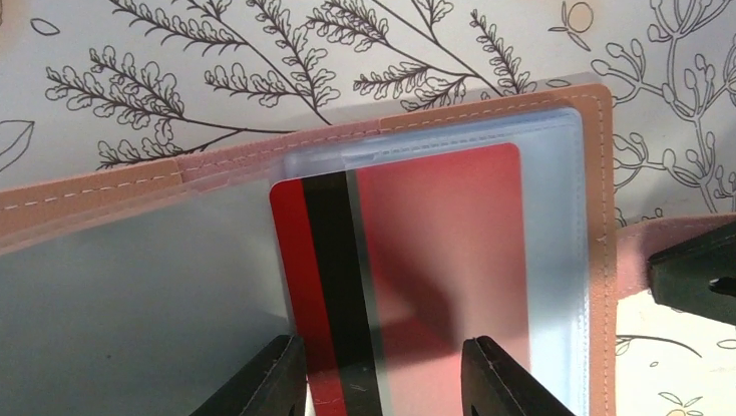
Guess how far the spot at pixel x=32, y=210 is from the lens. 3 inches
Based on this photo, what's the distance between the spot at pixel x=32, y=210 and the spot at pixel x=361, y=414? 3 inches
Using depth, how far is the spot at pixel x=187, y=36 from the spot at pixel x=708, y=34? 5 inches
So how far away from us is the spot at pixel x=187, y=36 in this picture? 3 inches
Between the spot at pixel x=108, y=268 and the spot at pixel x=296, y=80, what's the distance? 2 inches
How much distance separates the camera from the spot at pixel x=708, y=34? 4 inches
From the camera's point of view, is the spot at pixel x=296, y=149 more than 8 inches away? no
